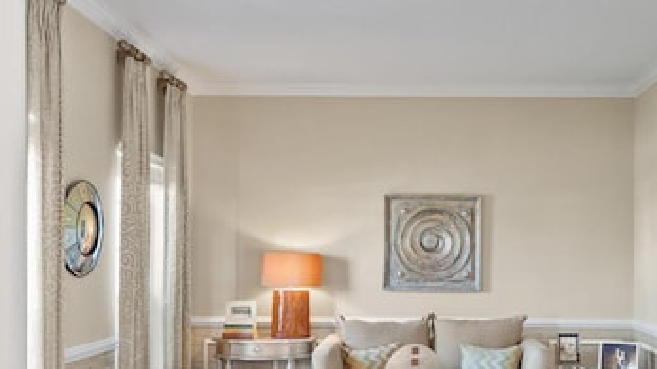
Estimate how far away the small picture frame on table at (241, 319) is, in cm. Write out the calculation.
Edge pixels: (239, 300), (239, 338)
Actual size: about 30.6 cm
Size in pixels = 338 - 300 = 38 px
Focal length: about 780 px
Depth = focal length * actual size / size in pixels = 780 * 30.6 / 38 = 628.1 cm
